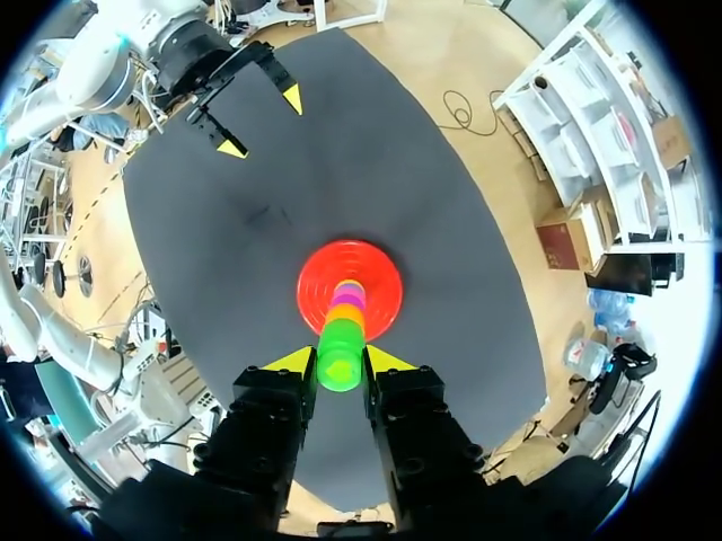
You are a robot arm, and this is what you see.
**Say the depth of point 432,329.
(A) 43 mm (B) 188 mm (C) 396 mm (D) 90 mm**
C

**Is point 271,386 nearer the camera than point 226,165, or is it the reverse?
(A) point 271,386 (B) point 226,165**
A

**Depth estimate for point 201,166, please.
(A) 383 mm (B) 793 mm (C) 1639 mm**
A

